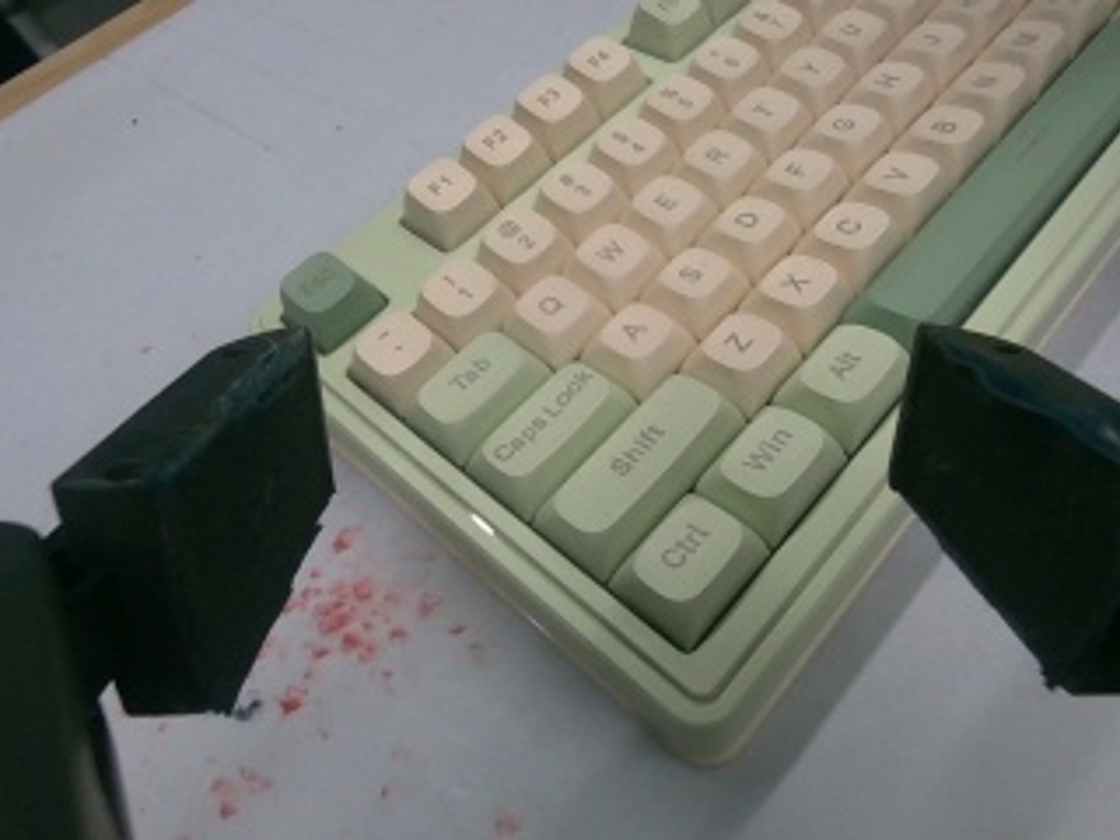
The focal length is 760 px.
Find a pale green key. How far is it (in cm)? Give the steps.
Pixel: (680, 582)
Endpoints: (649, 618), (731, 517)
Size in pixels = sqrt((731 - 649)^2 + (618 - 517)^2) = 130 px
Real size: about 2.1 cm
Depth = focal length * real size / size in pixels = 760 * 2.1 / 130 = 12.3 cm
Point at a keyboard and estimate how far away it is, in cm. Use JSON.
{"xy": [782, 180], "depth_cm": 16.9}
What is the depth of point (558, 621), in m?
0.133
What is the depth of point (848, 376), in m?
0.138
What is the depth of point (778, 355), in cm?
14.4
